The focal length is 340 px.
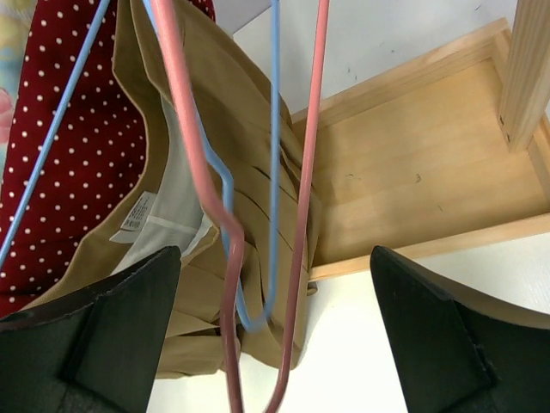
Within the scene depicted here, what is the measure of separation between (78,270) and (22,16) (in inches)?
7.47

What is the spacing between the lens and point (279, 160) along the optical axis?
1.163ft

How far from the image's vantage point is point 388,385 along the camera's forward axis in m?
0.421

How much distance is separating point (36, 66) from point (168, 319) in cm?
19.9

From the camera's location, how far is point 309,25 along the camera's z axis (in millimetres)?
561

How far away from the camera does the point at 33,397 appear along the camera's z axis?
6.4 centimetres

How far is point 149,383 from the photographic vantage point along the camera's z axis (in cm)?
11.5

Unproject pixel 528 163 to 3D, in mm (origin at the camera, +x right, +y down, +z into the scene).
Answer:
(286, -54, 379)

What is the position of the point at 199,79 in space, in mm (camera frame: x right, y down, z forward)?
(-61, -102, 261)

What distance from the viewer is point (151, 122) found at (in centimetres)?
24.0

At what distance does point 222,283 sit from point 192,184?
0.126 meters

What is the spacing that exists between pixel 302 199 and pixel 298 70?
277mm

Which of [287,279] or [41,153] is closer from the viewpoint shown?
[41,153]

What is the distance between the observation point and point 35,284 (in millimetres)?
247

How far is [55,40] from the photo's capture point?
0.723 feet

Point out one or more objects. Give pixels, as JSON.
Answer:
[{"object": "pink hanger", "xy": [307, 172]}, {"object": "blue hanger", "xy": [273, 129]}]

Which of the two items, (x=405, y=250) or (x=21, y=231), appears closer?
(x=21, y=231)

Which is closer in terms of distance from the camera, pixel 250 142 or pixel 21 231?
pixel 21 231
